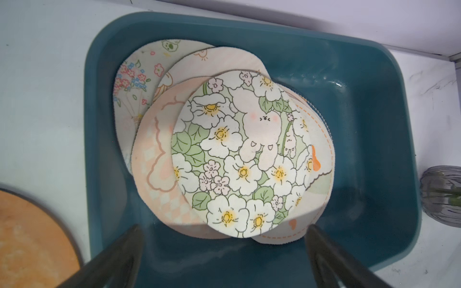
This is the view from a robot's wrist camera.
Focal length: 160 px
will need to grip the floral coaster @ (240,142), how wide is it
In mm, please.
roughly 173 millimeters
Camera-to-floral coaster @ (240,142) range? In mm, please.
roughly 192 millimeters
